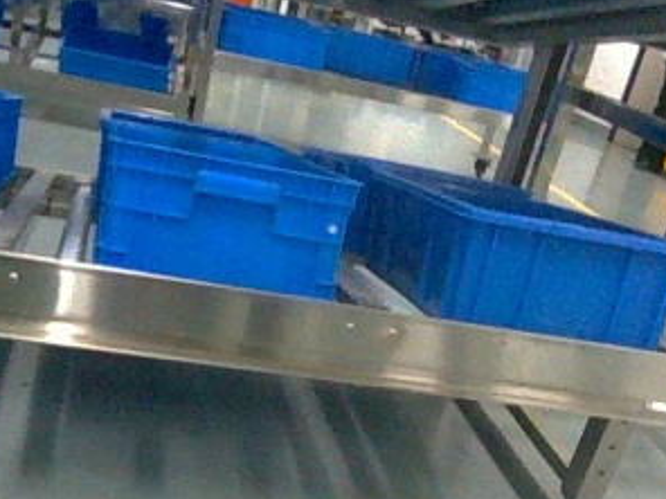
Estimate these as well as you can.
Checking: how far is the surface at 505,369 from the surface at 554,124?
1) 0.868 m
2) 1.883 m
1)
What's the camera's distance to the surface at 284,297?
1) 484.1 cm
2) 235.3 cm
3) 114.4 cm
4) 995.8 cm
3)
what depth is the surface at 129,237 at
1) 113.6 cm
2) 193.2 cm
1)
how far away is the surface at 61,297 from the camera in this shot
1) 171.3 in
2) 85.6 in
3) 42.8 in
3)
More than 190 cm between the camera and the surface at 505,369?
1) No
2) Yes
1)
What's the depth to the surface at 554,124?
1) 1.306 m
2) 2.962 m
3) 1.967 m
3)
